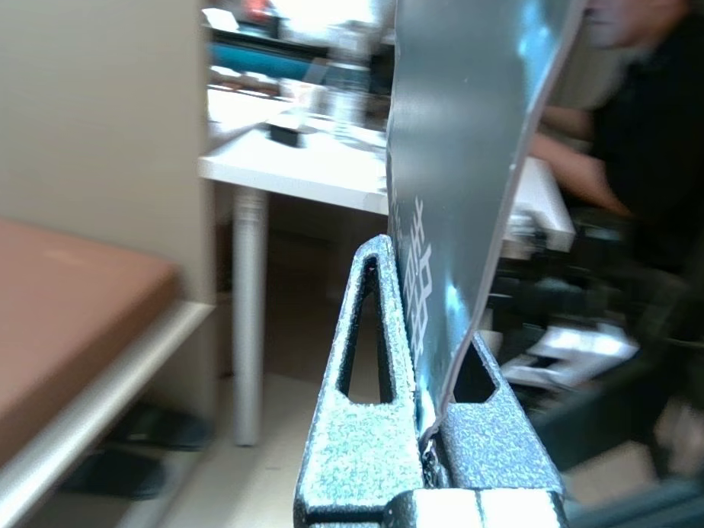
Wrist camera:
Operator: I'd like the distance from the camera to the person at x=670, y=130. [m] Roughly is fine.
Robot: 0.99 metres
Operator: whats closer to the camera the surface at x=184, y=81 or the surface at x=98, y=514
Robot: the surface at x=184, y=81
Operator: More than 1.1 metres between the camera and the surface at x=327, y=239?
Robot: yes
Operator: Which is farther away in this picture, the surface at x=30, y=158 or the surface at x=143, y=415?
Robot: the surface at x=143, y=415
